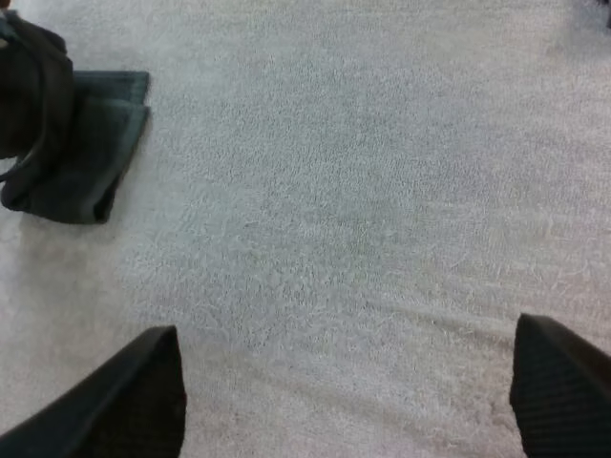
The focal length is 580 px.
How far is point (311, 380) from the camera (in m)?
0.42
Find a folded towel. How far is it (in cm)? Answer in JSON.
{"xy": [91, 157], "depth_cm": 55.5}
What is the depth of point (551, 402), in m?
0.10
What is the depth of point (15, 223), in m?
0.58
